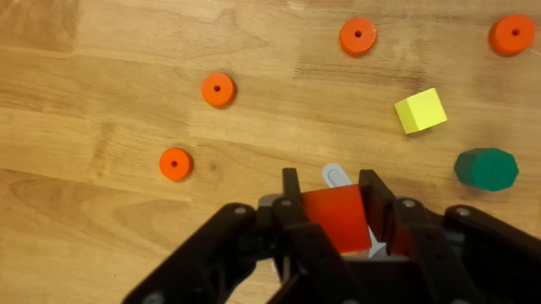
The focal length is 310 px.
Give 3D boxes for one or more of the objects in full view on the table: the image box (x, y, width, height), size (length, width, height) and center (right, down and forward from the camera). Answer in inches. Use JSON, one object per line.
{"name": "green octagonal block", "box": [454, 148, 65, 43], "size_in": [1.6, 1.5, 1.5], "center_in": [7.9, 0.6, 11.7]}
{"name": "yellow cube", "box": [395, 88, 52, 46], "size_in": [1.4, 1.3, 1.1], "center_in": [5.8, -1.5, 12.1]}

